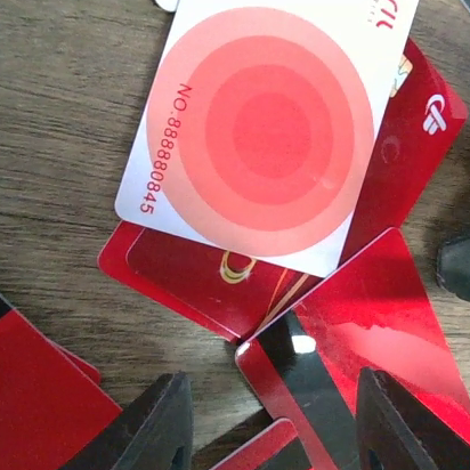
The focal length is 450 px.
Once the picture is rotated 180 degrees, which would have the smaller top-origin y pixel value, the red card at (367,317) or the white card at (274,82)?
The red card.
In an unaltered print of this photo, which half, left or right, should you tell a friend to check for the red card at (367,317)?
Right.
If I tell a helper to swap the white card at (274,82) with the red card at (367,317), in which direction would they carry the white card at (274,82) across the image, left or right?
Right.
